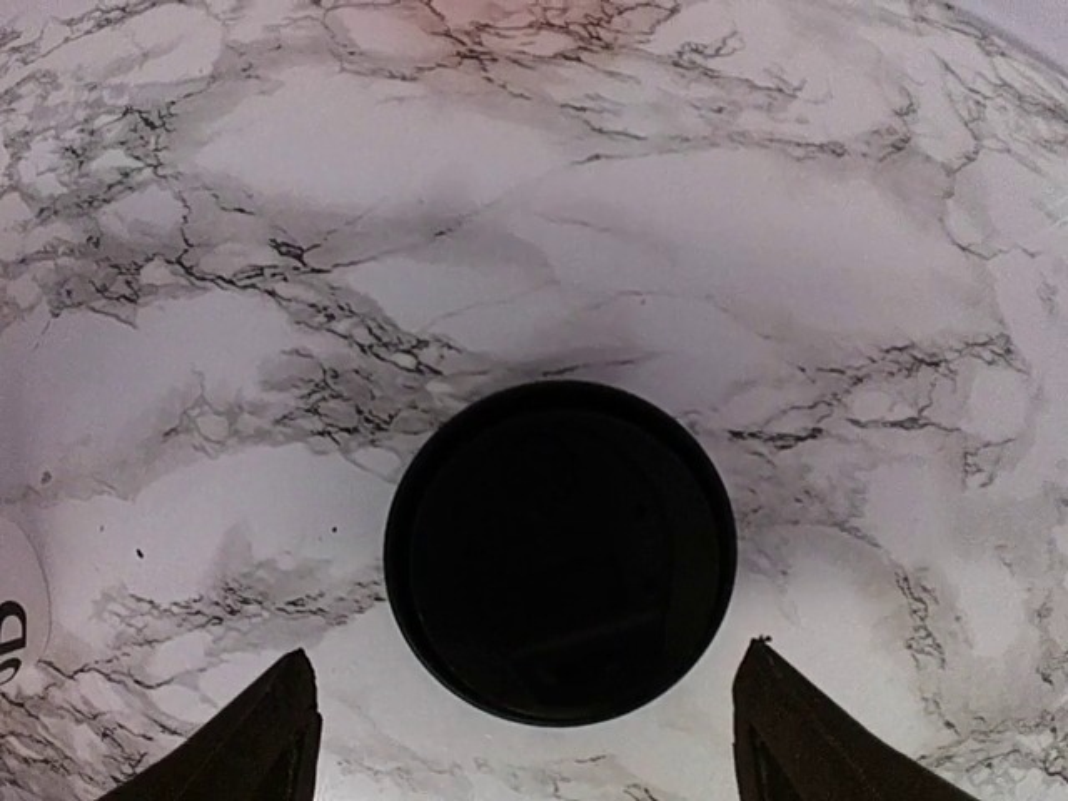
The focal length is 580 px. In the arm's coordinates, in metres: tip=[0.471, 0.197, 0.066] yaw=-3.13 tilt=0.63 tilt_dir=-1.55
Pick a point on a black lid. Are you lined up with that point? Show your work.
Black lid: pixel (561, 546)
Going straight down, the gripper lands at: (526, 647)
Offset right in the image ~ 0.008 m
Offset up in the image ~ 0.024 m
Image right, in the arm's axes = (cos(yaw), sin(yaw)) = (cos(-3.13), sin(-3.13)) = (-1.000, -0.012)
Image up, in the arm's axes = (-sin(yaw), cos(yaw)) = (0.012, -1.000)
Move = offset right * image right + offset up * image up = 0.008 * (-1.000, -0.012) + 0.024 * (0.012, -1.000) = (-0.008, -0.024) m
Goal = tip + move = (0.471, 0.197) + (-0.008, -0.024) = (0.463, 0.173) m
Length of the move = sqrt((-0.008)**2 + (-0.024)**2) = 0.025 m
Lined up (within 0.02 m)? 0.025 >= 0.02, so no
